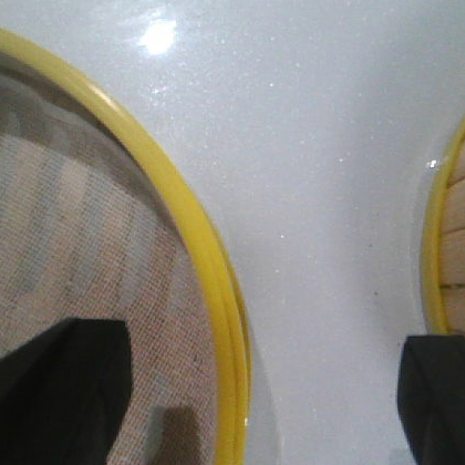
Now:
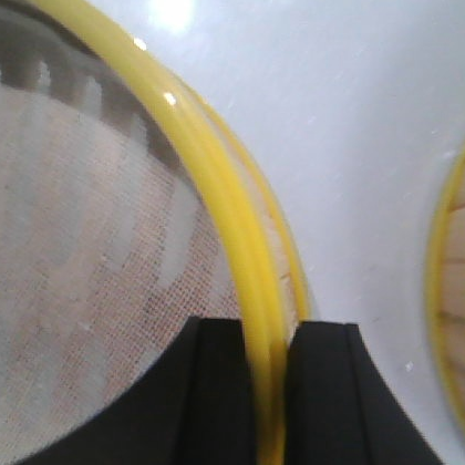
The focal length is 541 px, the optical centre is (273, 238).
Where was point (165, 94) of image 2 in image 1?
moved
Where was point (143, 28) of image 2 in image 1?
out of view
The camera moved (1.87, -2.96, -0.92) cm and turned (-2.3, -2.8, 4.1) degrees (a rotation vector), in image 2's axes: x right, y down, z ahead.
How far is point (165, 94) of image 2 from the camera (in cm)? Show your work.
In image 1: it moved, so can't triangulate
Depth ≈ 10.8 cm
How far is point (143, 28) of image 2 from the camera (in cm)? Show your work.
In image 1: out of view, so can't triangulate
Depth ≈ 22.4 cm
